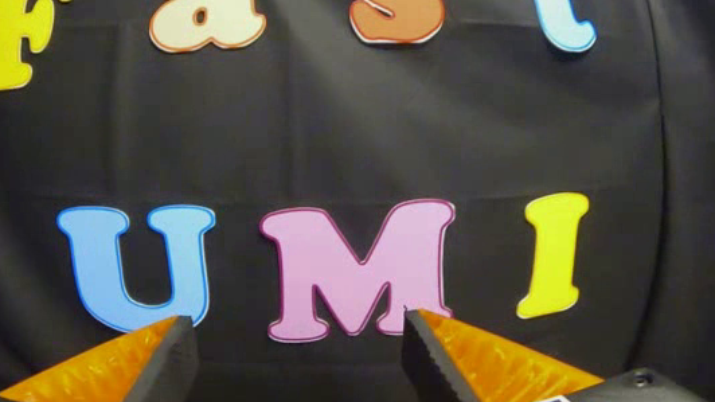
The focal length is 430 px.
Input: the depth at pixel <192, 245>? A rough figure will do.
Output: 29 in.
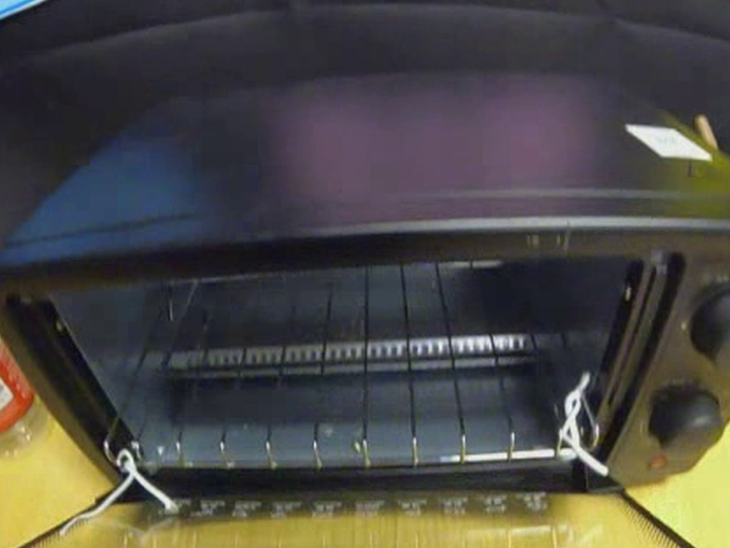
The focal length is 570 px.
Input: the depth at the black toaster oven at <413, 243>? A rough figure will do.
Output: 7 in.
